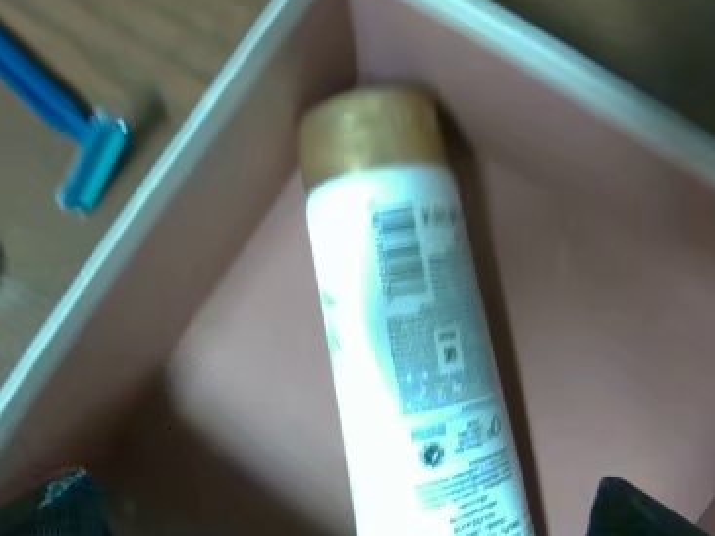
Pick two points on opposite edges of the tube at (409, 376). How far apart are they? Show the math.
Physical size ≈ 5.0 cm
Edges: (335, 388), (494, 363)
Apparent size = √((494 - 335)² + (388 - 363)²) = 161 px
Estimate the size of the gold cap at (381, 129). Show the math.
Physical size ≈ 4.4 cm
Edges: (300, 146), (436, 118)
Apparent size = √((436 - 300)² + (146 - 118)²) = 139 px
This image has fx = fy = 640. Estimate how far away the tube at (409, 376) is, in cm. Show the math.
Distance from the camera = focal length × physical size / apparent size = 640 × 5.0 / 161 = 19.9 cm
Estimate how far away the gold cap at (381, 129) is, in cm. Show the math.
Distance from the camera = focal length × physical size / apparent size = 640 × 4.4 / 139 = 20.3 cm
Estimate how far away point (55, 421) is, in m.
0.177
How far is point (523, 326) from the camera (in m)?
0.230
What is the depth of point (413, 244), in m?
0.190
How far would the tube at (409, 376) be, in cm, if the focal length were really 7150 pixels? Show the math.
Distance from the camera = focal length × physical size / apparent size = 7150 × 5.0 / 161 = 222.0 cm
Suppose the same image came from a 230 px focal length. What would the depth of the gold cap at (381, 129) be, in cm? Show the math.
Distance from the camera = focal length × physical size / apparent size = 230 × 4.4 / 139 = 7.3 cm
